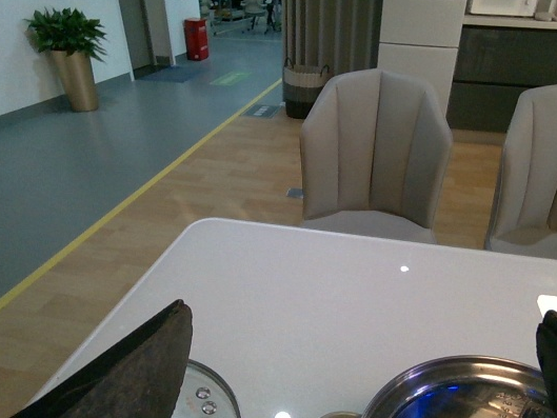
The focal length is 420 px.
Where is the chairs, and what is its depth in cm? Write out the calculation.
Pixel: (373, 151)
Edge pixels: (300, 143), (447, 161)
Size in the image = sqrt((447 - 300)^2 + (161 - 143)^2) = 148 px
Physical size: about 46.2 cm
Distance = focal length * physical size / size in the image = 420 * 46.2 / 148 = 131.1 cm
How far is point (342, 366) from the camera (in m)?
0.55
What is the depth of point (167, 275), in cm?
70.9
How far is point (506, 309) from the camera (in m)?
0.66
